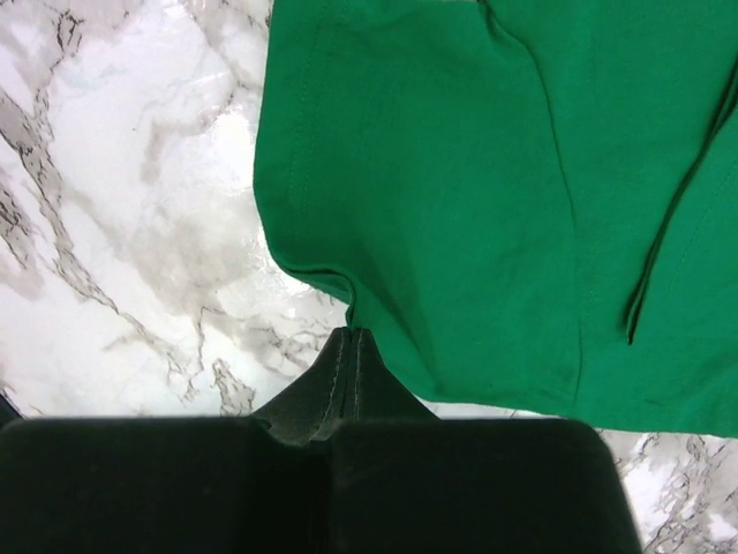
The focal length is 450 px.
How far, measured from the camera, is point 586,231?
19.7 cm

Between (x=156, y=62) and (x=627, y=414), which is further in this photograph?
(x=627, y=414)

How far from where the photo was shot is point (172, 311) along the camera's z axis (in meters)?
0.210

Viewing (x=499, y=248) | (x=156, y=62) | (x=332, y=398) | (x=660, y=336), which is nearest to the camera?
(x=332, y=398)

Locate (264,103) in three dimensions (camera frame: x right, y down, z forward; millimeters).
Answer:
(-39, -64, 165)

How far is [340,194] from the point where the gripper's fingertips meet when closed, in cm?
6.5

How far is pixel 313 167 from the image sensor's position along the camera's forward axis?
0.178 m

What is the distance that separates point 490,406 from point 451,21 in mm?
187

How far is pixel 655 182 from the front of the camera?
18.9 cm

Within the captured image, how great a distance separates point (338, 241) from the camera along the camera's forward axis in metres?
0.194

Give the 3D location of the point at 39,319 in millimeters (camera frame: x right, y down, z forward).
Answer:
(-155, 19, 209)

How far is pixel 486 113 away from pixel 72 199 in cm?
16.8

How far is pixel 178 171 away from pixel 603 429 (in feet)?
0.868

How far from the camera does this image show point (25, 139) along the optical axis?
0.170 meters

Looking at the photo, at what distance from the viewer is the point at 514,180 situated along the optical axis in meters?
0.183

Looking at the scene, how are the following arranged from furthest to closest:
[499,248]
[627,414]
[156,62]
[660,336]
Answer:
[627,414], [660,336], [499,248], [156,62]

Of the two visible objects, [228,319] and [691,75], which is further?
[228,319]

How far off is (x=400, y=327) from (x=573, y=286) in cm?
8.2

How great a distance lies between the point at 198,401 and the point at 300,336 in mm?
70

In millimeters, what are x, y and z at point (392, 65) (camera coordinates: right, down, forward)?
(7, -76, 161)

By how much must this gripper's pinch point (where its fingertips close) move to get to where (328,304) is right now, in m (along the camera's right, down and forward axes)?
(-0.015, -0.008, 0.063)

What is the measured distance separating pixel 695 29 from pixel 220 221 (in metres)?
0.193

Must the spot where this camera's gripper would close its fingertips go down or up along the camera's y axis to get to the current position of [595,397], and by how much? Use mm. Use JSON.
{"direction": "down", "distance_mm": 43}

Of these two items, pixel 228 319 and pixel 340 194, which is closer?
pixel 340 194

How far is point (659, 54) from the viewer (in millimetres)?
164

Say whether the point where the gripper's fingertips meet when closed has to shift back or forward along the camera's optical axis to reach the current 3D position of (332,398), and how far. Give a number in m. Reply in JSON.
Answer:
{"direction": "back", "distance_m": 0.060}

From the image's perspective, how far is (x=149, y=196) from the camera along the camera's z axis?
18.3 centimetres
